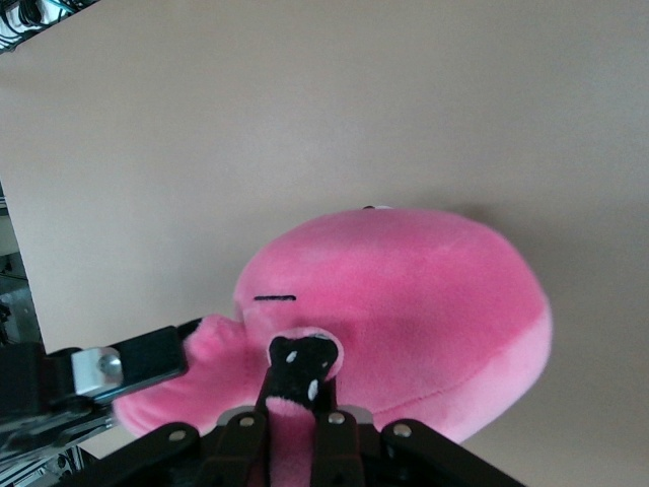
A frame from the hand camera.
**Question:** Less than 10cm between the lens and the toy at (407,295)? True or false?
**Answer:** False

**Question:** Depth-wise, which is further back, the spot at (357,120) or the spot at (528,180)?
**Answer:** It's the spot at (357,120).

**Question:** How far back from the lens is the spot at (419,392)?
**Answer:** I'd say 16.7cm.

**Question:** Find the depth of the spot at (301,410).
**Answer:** About 12.2cm.

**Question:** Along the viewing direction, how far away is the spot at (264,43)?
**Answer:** Roughly 57.9cm.

